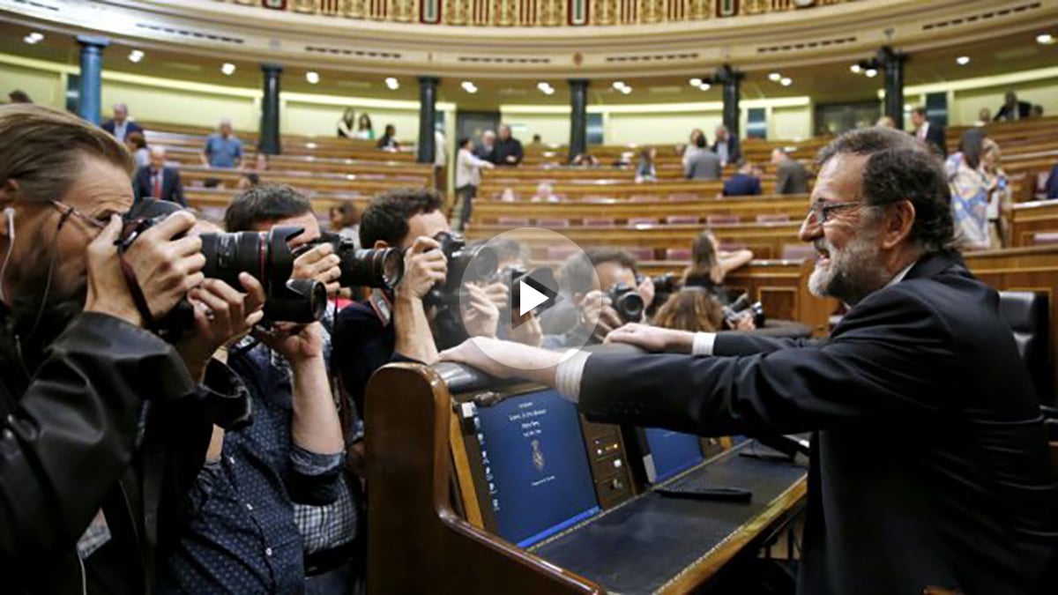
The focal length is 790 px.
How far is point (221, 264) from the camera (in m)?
0.994
